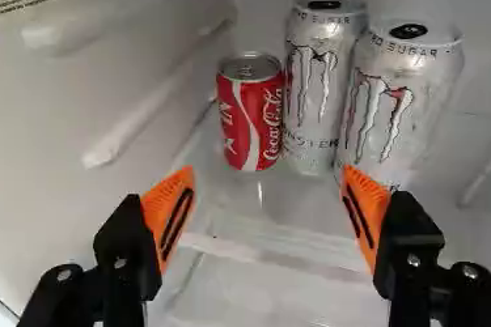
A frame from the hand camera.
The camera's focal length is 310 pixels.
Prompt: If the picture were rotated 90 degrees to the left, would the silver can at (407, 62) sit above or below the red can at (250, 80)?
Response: Above

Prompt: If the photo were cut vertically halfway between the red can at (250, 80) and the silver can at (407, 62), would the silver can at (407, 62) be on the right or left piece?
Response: Right

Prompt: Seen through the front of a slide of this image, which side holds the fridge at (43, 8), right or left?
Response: Left

